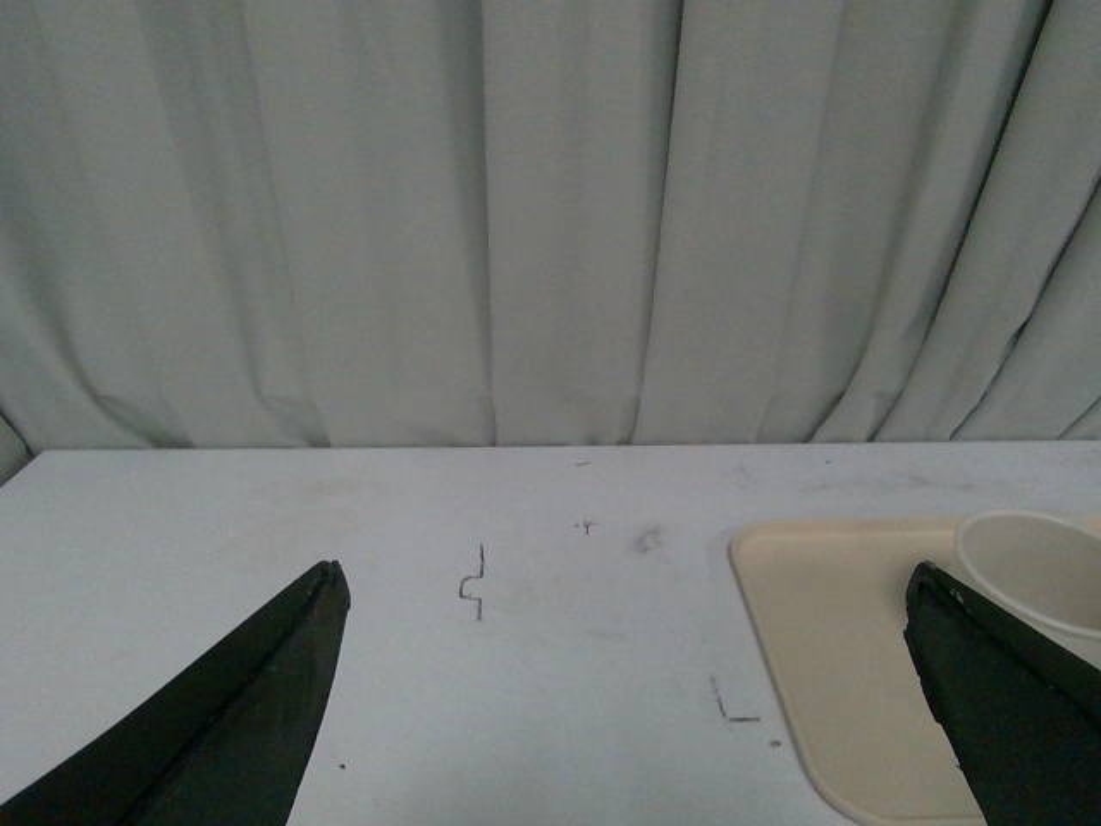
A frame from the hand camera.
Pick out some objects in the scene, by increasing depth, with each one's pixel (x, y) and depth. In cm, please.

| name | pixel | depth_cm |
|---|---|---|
| white bowl | [1045, 570] | 39.0 |
| gray curtain | [239, 222] | 47.2 |

